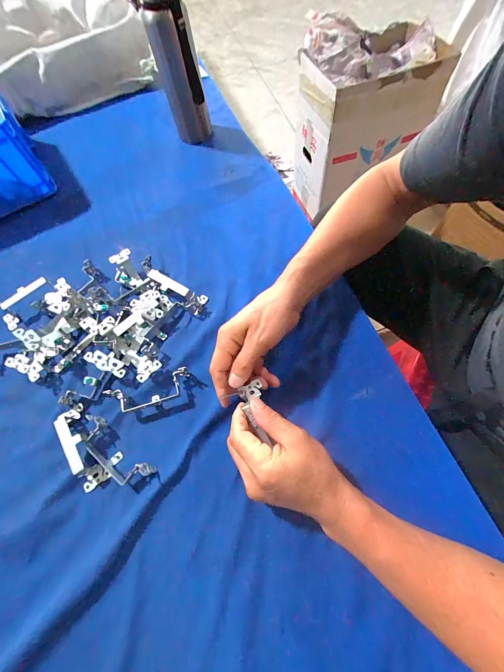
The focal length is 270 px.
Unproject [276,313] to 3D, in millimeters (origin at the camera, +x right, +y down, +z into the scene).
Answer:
(27, -25, 294)

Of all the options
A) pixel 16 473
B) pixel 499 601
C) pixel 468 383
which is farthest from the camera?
pixel 468 383

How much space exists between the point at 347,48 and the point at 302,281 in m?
1.05

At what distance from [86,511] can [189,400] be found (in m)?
0.16

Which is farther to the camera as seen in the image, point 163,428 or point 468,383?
point 468,383

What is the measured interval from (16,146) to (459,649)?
32.60 inches

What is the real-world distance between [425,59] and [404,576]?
1.20m

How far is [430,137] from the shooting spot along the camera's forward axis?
11.39 inches

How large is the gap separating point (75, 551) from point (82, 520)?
0.03m

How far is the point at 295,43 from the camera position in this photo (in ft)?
6.18

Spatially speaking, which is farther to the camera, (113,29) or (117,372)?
(113,29)

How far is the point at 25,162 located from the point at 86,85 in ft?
1.08

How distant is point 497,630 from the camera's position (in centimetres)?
20.0

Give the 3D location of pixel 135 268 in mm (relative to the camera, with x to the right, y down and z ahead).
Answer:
(-189, -110, 435)

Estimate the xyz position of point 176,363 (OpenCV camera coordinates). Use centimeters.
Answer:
(-10.3, 3.8, 36.5)

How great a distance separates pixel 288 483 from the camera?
0.23 meters

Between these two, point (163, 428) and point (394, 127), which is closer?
point (163, 428)

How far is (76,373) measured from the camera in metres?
0.37

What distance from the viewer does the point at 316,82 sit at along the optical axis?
81.5cm

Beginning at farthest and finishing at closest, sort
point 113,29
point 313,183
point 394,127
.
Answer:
point 313,183 > point 394,127 > point 113,29

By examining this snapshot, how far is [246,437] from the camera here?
25.5 cm

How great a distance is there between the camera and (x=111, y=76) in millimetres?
611

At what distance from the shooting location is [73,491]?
0.32m
